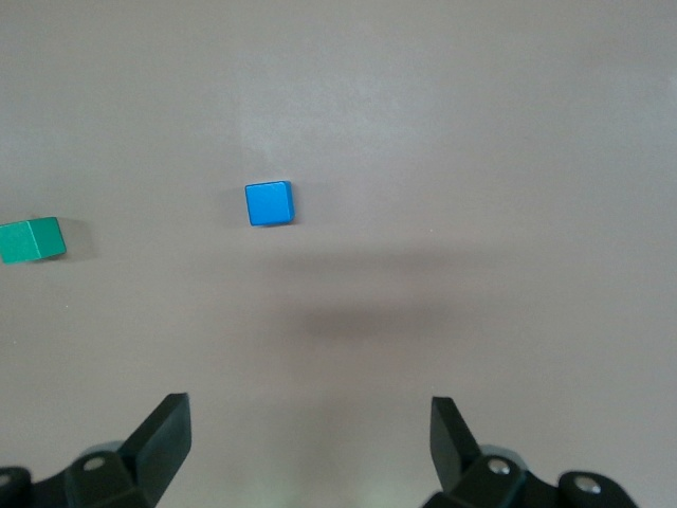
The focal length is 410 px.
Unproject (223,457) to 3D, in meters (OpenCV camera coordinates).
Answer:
(-0.179, 0.307, 0.618)

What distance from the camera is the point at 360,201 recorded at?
0.541 m

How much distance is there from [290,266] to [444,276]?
21.1 centimetres

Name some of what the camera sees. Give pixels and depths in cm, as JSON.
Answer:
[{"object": "blue cube", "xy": [269, 203], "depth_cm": 49.9}]

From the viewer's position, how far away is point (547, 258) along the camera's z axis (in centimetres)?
55.4

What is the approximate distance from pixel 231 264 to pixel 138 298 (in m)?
0.144

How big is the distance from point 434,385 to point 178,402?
0.510 meters

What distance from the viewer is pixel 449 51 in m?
0.504

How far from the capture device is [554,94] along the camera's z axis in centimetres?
51.2

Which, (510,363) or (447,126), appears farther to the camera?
(510,363)

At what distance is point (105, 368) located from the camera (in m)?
0.592

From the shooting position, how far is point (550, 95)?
513 millimetres

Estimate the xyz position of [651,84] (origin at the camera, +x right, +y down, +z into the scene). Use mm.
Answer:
(388, -215, 509)

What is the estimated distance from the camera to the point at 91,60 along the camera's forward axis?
20.07 inches

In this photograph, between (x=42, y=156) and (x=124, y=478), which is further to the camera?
(x=42, y=156)

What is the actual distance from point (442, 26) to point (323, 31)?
14.7 cm

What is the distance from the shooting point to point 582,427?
60.2 centimetres

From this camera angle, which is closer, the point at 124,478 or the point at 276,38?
the point at 124,478
